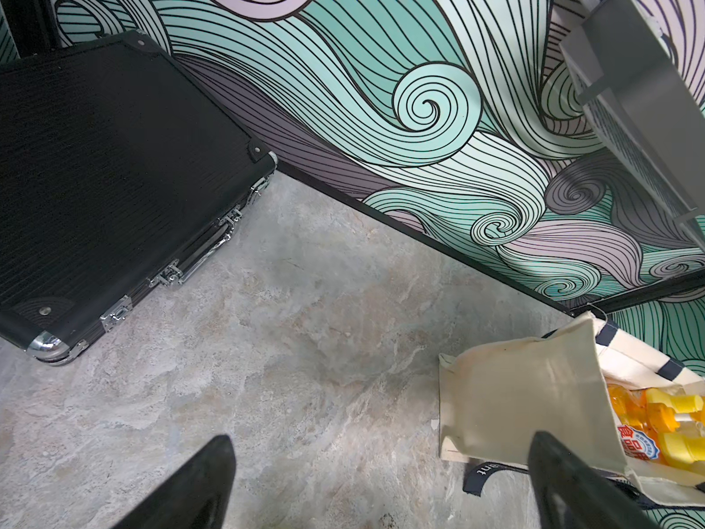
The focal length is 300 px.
left-right and up-down from the tool axis to the black hard case at x=97, y=184 (mm; use signs: + is right and up)	-259, 32
forward reach from fingertips to the black hard case at x=97, y=184 (mm)	216
the cream shopping bag at x=513, y=397 L-R distance from jaws (mm; positive means right)	168
